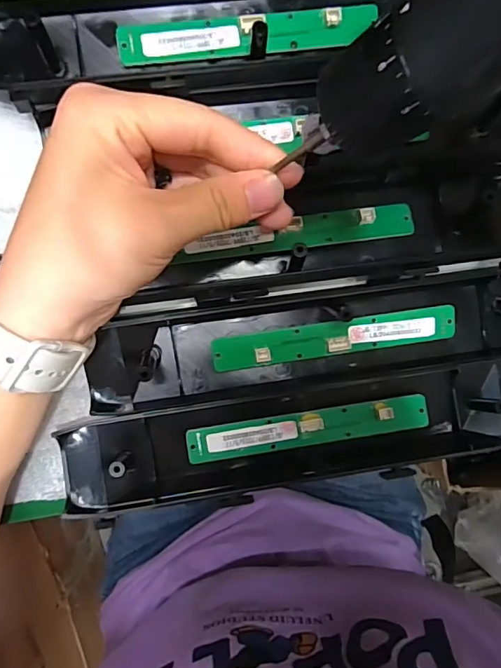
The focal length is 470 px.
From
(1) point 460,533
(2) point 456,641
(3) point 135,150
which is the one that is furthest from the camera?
(1) point 460,533

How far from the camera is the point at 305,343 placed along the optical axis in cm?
26.3

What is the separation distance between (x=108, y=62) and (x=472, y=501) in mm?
1100

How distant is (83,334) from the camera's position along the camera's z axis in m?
0.20

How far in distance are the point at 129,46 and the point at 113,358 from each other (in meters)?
0.16

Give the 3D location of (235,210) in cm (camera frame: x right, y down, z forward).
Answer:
(-0.6, -4.9, 19.3)

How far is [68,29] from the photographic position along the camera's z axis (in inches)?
9.96

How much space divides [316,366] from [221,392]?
0.06 metres

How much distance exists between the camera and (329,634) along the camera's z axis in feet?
0.83

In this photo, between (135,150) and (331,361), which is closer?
(135,150)

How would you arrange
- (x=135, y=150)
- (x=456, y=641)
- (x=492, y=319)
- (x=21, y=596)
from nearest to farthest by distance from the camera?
(x=135, y=150), (x=456, y=641), (x=492, y=319), (x=21, y=596)

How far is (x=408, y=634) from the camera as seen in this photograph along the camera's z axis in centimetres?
23.6

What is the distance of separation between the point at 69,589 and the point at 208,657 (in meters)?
0.68

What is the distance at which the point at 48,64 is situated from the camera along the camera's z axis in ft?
0.82

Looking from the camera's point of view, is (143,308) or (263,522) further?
(263,522)

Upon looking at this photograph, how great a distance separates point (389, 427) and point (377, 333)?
55 millimetres

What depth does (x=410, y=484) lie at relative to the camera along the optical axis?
0.50 meters

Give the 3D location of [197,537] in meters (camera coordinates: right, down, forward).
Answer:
(-0.046, 0.181, 0.407)

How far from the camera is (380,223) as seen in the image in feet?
0.87

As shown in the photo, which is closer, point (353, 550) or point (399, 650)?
point (399, 650)

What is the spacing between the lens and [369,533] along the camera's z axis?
1.356ft

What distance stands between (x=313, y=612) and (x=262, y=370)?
15.0 cm

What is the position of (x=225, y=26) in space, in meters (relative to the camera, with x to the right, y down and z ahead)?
(-0.013, -0.161, 0.256)
